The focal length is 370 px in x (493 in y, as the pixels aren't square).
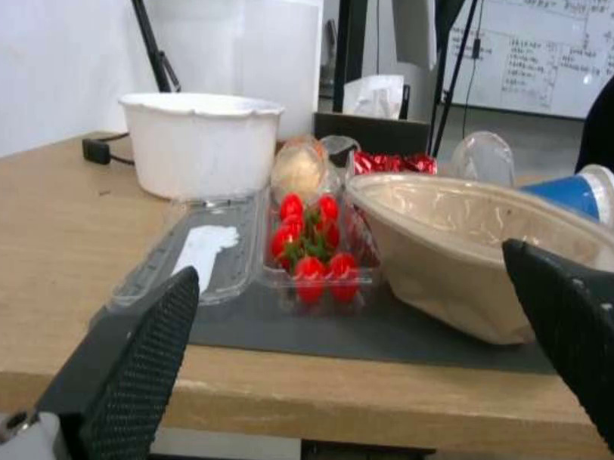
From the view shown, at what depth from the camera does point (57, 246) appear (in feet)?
1.133

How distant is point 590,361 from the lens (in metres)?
0.079

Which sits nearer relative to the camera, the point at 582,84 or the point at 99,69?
the point at 99,69

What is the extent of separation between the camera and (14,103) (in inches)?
31.96

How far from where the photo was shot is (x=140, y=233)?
0.384 meters

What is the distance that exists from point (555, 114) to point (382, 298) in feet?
9.379

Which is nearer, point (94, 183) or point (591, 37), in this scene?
point (94, 183)

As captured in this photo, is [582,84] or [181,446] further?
[582,84]

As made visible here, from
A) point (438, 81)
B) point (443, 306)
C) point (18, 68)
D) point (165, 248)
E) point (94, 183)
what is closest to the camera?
point (443, 306)

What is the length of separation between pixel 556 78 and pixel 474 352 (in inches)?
112.29

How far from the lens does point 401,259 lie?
267 mm

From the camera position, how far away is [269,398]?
8.07 inches

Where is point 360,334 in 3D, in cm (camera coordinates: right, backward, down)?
(3.8, -25.7, 5.6)

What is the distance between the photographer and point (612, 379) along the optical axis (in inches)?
2.84

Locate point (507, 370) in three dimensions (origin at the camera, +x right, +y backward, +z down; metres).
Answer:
(0.131, -0.234, 0.069)

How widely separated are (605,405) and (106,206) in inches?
18.81

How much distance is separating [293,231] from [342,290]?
8.4cm

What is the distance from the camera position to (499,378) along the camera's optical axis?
0.227m

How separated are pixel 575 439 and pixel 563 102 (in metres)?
2.917

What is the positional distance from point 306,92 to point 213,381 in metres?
0.617

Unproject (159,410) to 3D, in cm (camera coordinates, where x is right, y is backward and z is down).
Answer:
(-3.6, -9.1, 3.4)

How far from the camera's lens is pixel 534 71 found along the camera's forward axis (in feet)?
8.009

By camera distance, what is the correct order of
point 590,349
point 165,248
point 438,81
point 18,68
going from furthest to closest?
point 438,81 → point 18,68 → point 165,248 → point 590,349
